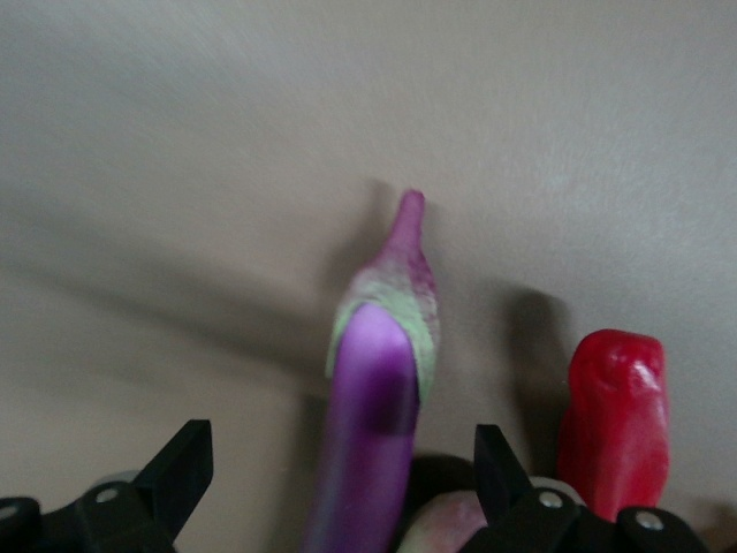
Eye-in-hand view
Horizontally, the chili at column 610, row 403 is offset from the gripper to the right.
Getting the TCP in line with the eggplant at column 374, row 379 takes 0.4 inches to the right and 1.2 inches up.
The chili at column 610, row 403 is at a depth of 6.2 inches.
